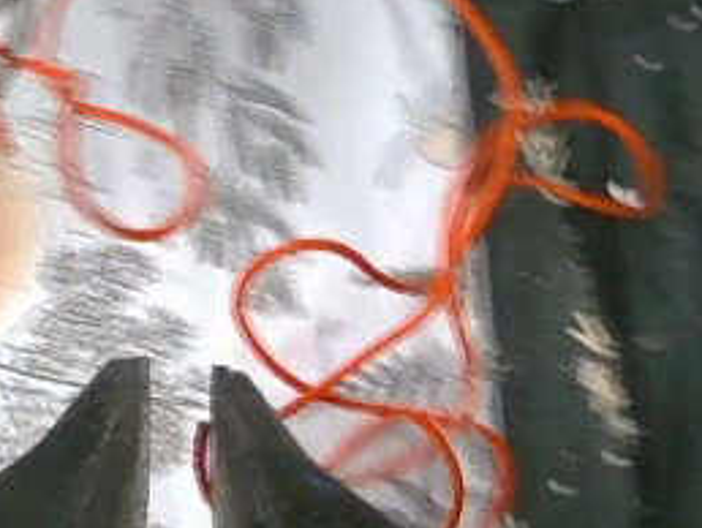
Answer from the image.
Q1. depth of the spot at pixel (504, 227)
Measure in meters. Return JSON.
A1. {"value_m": 0.206}

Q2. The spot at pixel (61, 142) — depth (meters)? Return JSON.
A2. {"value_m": 0.214}

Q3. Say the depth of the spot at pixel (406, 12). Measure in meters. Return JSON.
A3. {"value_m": 0.211}

